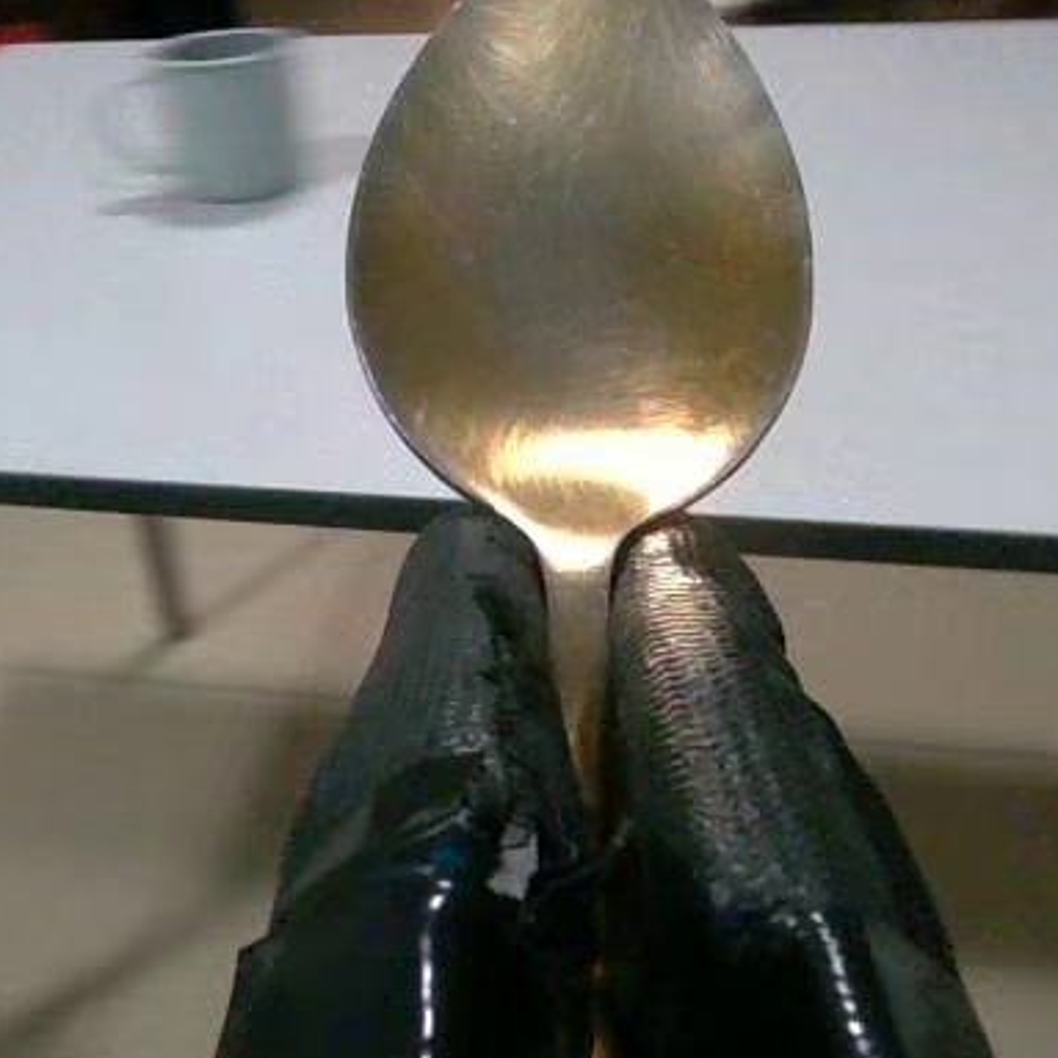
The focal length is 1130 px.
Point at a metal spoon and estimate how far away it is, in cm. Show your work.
Location: (578, 233)
Edges: (409, 443), (804, 227)
Span in the image = sqrt((804 - 409)^2 + (443 - 227)^2) = 450 px
Actual span ≈ 4.6 cm
Distance = focal length * actual span / span in the image = 1130 * 4.6 / 450 = 11.6 cm
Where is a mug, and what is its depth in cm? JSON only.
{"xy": [211, 100], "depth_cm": 56.3}
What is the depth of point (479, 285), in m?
0.115
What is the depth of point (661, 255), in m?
0.107
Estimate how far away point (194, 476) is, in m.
0.364
